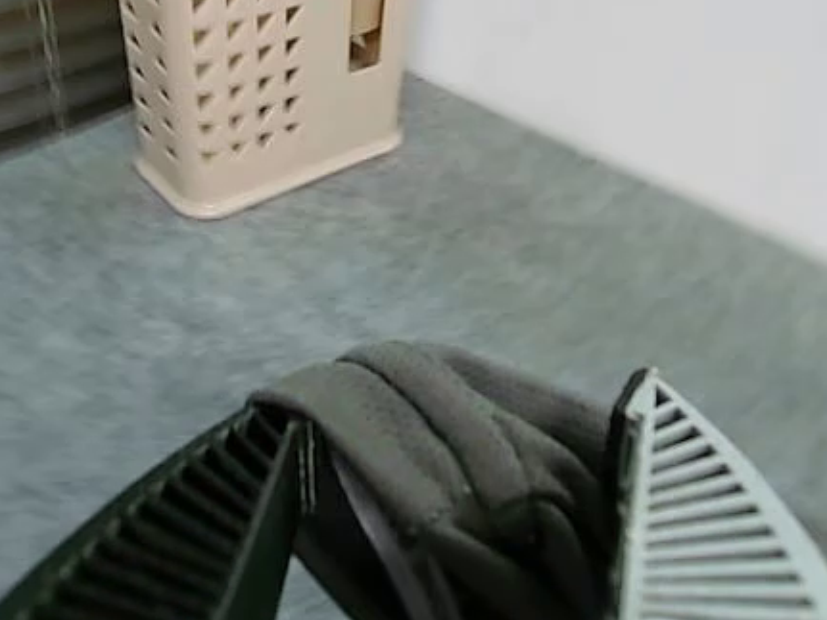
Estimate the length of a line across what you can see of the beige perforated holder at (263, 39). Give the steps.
Physical size ≈ 14.0 cm
Opposite edges: (126, 29), (404, 34)
Apparent size = √((404 - 126)² + (34 - 29)²) = 278 px
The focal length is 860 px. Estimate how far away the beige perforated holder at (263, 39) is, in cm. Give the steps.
Distance = focal length · physical size / apparent size = 860 · 14.0 / 278 = 43.3 cm
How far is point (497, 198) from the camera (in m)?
0.472
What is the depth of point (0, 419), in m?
0.326
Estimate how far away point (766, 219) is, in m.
0.464
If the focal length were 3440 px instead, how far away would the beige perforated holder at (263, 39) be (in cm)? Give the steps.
Distance = focal length · physical size / apparent size = 3440 · 14.0 / 278 = 173.2 cm
